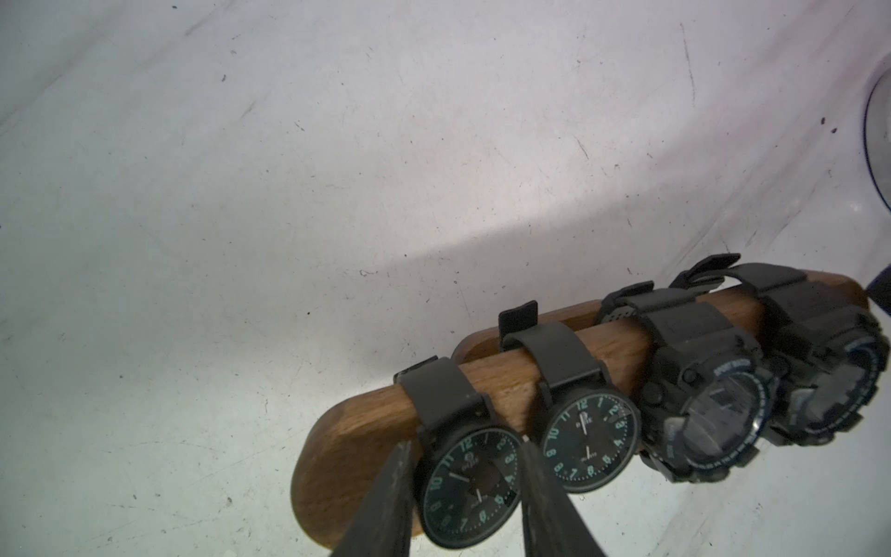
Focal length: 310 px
Q: After a vertical cut through the gripper's center, which piece, right or left, should I keep to hold on to the twin watch at x=588, y=443?
A: Right.
Q: Suppose two copies of the twin watch at x=588, y=443 slid sideways at the same speed in opposite directions. Which way, left or right, is the one that exits the photo first going?
A: Right.
